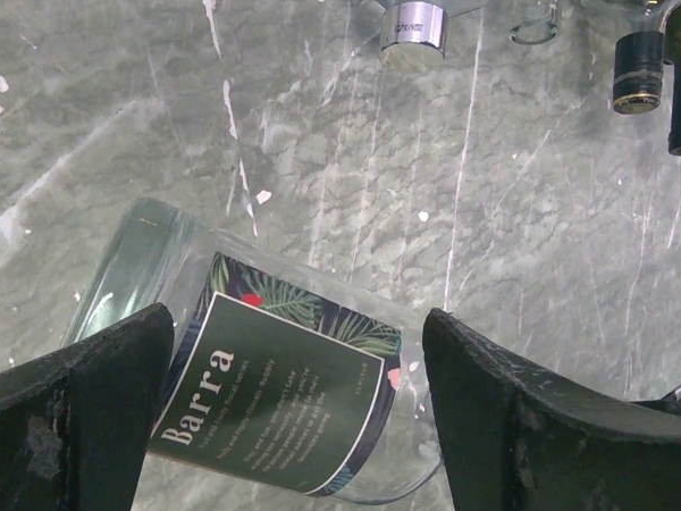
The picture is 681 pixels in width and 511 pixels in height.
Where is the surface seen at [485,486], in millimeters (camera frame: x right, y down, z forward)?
(28, 45, 97)

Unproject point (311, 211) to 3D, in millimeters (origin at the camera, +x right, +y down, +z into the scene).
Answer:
(-17, -25, 282)

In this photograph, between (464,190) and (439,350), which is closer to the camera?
(439,350)

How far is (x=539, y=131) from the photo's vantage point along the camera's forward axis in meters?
0.38

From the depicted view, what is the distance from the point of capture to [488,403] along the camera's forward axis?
9.5cm

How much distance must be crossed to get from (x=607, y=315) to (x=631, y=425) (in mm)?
413

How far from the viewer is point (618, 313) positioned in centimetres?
43.9

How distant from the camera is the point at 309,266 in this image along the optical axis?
0.28 meters

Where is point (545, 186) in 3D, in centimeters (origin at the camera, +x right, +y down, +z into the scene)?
(15.8, -5.3, 38.7)

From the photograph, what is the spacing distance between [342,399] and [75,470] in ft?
0.31

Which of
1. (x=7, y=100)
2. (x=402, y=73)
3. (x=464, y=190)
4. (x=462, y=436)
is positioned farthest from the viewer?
(x=464, y=190)

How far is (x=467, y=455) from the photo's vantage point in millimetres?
107

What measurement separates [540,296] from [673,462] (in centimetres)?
35.8

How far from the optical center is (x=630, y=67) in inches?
13.65

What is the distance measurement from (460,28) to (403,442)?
0.909 feet

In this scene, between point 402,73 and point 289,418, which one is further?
point 402,73

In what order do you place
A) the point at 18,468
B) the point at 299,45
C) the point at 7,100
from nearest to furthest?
the point at 18,468 < the point at 7,100 < the point at 299,45

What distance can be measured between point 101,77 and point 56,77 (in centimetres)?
1.9

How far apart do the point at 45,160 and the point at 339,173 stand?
0.504 ft

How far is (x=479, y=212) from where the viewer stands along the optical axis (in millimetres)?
350

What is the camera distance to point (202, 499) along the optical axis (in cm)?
25.1

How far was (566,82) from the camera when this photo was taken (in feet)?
1.31

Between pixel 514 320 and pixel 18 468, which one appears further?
pixel 514 320
